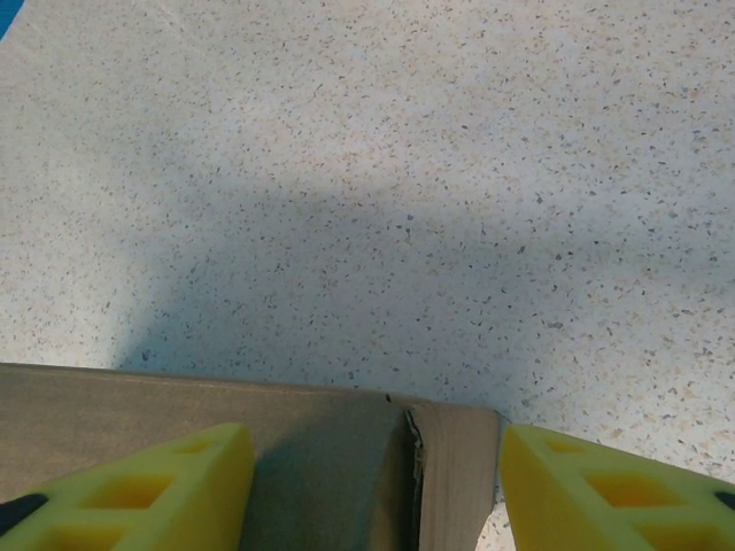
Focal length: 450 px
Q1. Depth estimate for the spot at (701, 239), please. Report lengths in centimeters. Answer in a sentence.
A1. Measured from the camera, the spot at (701, 239) is 22.7 centimeters away.

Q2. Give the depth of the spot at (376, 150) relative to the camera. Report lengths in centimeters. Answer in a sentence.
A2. The spot at (376, 150) is at a depth of 31.1 centimeters.

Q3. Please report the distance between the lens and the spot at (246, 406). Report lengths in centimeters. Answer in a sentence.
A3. The depth at the spot at (246, 406) is 10.5 centimeters.

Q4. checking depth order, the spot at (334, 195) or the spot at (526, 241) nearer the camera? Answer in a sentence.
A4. Looking at the spot at (334, 195) and the spot at (526, 241), what sits nearer the lens is the spot at (526, 241).

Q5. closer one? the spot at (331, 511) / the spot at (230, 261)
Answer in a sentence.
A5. Comparing the spot at (331, 511) and the spot at (230, 261), the smaller distance from the camera belongs to the spot at (331, 511).

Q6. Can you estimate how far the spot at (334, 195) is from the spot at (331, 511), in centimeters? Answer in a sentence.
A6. The spot at (331, 511) and the spot at (334, 195) are 25.0 centimeters apart.

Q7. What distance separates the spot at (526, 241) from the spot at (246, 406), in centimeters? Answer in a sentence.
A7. The straight-line distance between the spot at (526, 241) and the spot at (246, 406) is 20.1 centimeters.

